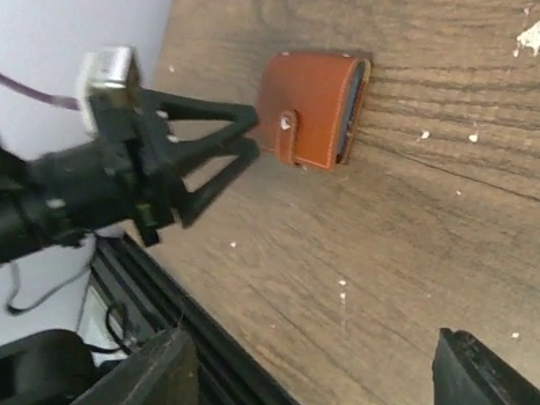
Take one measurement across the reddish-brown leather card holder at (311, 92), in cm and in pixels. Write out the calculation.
Actual size ≈ 7.8 cm
Edges: (303, 163), (317, 53)
Size in the image = √((317 − 303)² + (163 − 53)²) = 111 px
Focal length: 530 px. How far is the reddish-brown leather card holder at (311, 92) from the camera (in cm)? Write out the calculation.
Depth = focal length × actual size ÷ size in the image = 530 × 7.8 ÷ 111 = 37.2 cm
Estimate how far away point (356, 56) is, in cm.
36.6
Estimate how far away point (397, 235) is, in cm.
31.4
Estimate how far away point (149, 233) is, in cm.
35.7
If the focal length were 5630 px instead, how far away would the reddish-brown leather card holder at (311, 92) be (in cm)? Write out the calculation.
Depth = focal length × actual size ÷ size in the image = 5630 × 7.8 ÷ 111 = 395.6 cm
